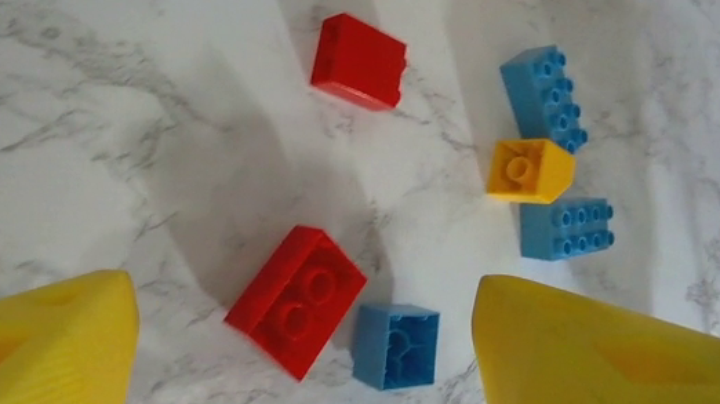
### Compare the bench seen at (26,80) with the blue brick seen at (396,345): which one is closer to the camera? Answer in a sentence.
For the bench seen at (26,80) versus the blue brick seen at (396,345), closer to the camera is the bench.

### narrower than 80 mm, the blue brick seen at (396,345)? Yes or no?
Yes.

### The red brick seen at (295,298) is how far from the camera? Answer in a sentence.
From where the picture was taken, the red brick seen at (295,298) is about 204 mm away.

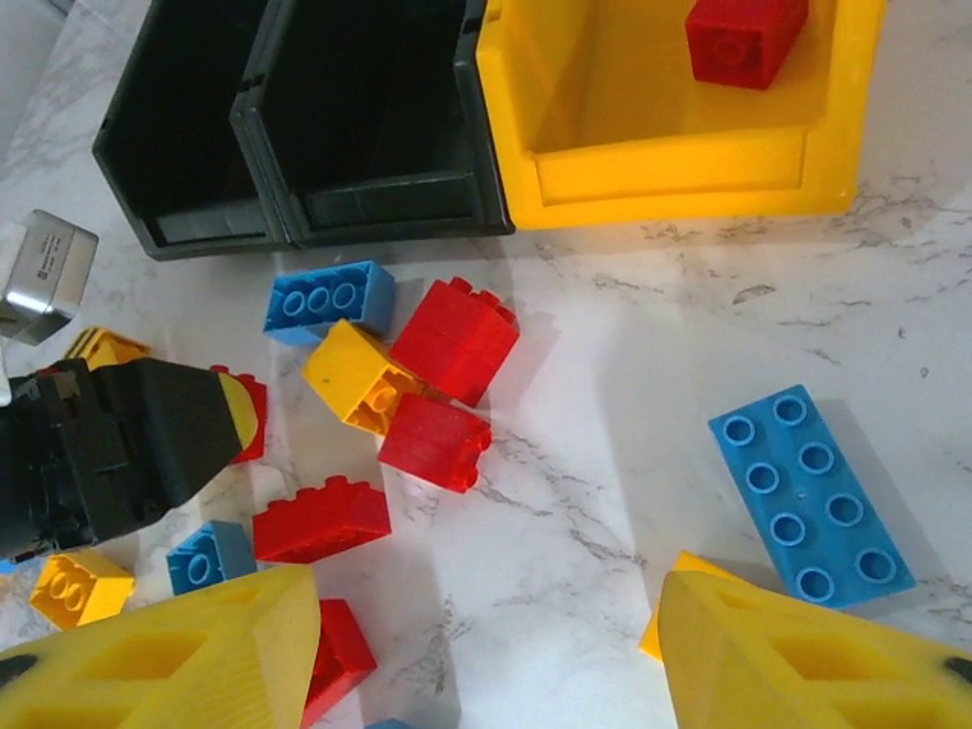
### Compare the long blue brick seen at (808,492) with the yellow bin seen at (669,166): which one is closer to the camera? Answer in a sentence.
For the long blue brick seen at (808,492) versus the yellow bin seen at (669,166), closer to the camera is the long blue brick.

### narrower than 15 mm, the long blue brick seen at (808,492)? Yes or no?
No.

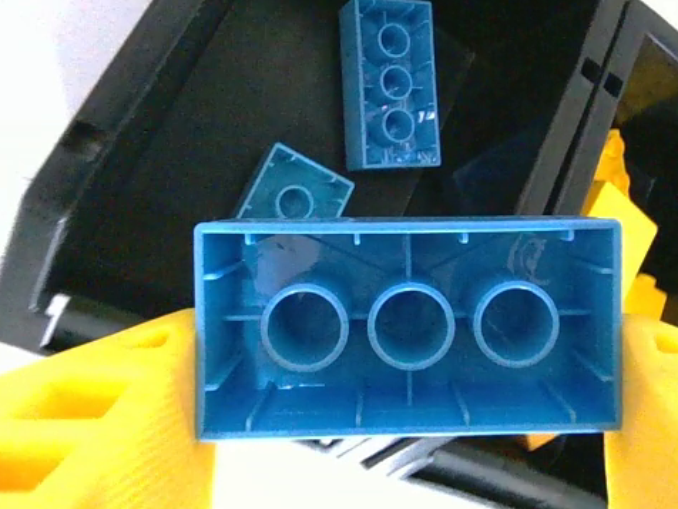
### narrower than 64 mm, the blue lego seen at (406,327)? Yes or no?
Yes.

